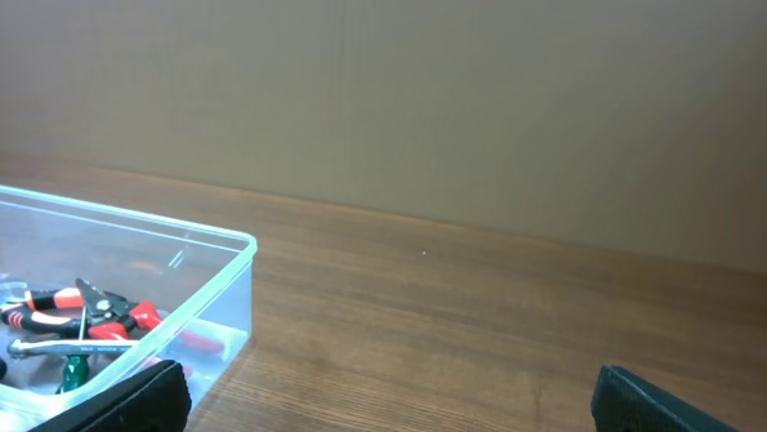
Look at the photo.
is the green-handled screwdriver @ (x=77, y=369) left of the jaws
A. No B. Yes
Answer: B
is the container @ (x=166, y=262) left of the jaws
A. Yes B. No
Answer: A
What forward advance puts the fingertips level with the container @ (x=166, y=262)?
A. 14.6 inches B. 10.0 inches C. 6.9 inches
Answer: B
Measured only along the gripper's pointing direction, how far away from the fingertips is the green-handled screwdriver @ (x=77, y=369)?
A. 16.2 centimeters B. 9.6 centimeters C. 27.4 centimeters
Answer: A
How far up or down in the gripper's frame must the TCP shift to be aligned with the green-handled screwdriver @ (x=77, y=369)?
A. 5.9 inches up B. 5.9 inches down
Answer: B
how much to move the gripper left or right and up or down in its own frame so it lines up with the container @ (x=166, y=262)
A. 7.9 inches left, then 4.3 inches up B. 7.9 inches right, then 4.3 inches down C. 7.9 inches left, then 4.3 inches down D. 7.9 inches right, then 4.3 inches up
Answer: C
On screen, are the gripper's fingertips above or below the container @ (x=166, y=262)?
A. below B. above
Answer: A
